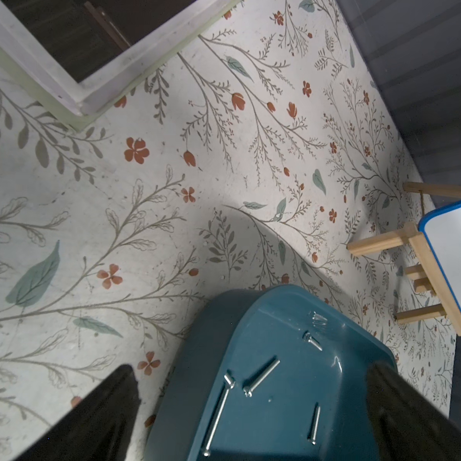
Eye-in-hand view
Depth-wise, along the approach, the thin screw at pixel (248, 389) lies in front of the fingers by 76 mm.
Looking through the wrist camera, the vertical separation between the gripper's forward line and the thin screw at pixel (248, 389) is 124 mm down.
